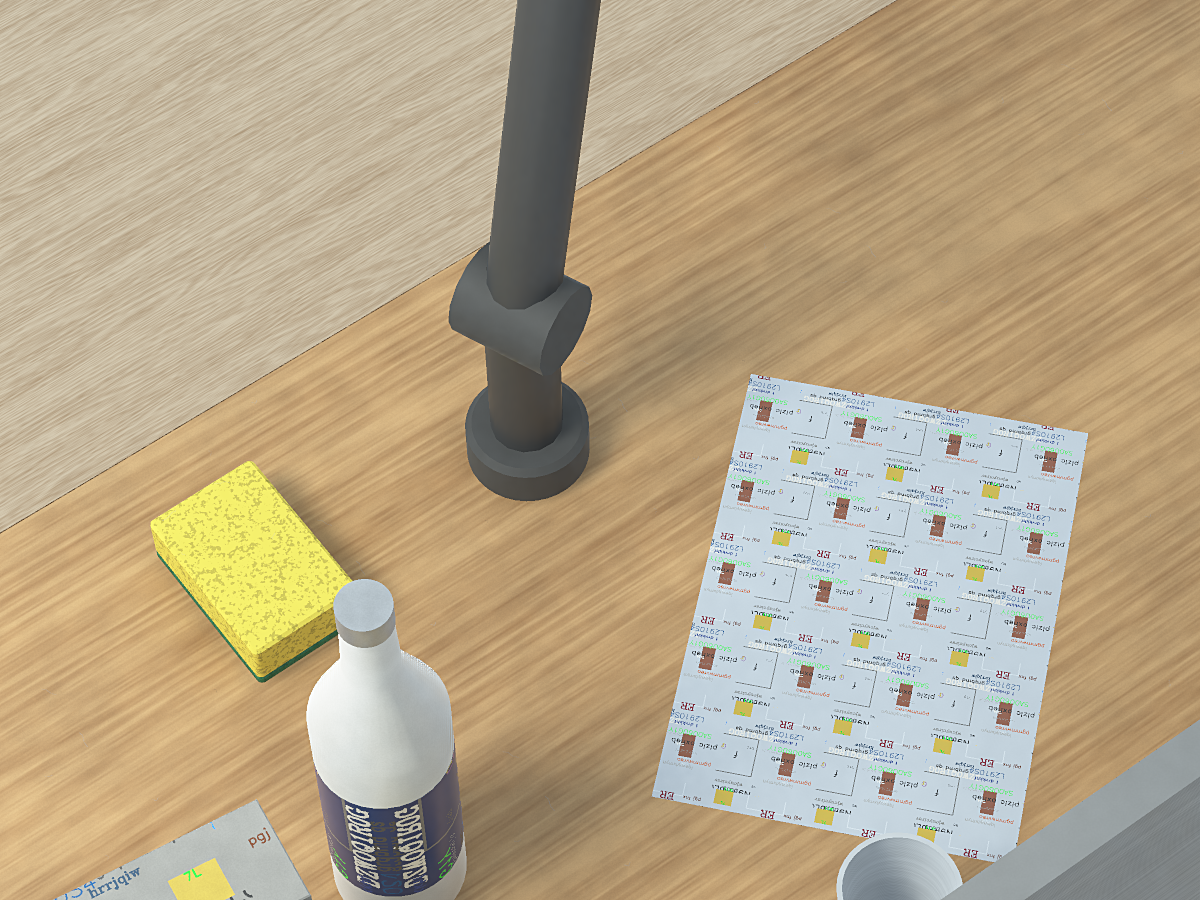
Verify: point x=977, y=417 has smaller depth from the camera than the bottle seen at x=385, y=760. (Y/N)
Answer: N
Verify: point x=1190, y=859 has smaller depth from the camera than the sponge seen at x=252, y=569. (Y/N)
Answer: Y
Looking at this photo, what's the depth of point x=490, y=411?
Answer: about 7 feet
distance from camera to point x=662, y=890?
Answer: about 7 feet
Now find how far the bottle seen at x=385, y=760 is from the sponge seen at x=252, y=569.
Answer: about 1 foot
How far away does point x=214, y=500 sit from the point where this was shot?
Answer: about 7 feet
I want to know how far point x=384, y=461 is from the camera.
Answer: about 7 feet
